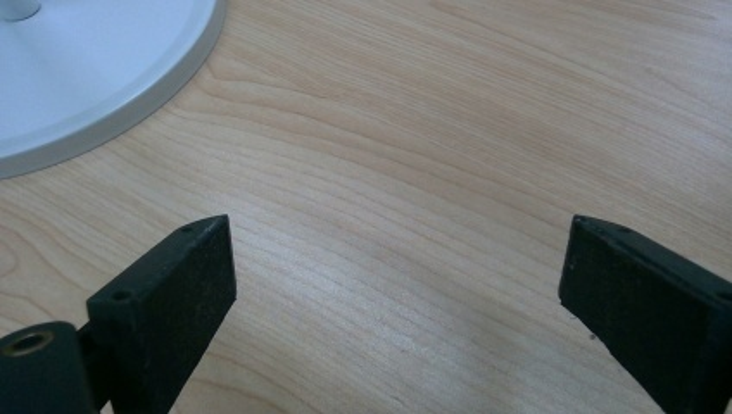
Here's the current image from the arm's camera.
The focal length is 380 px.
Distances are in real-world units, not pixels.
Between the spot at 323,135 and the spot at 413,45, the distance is 7.4 cm.
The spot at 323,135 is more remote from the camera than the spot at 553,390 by 5.0 cm.
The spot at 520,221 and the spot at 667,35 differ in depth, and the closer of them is the spot at 520,221.
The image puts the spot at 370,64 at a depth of 19.2 cm.
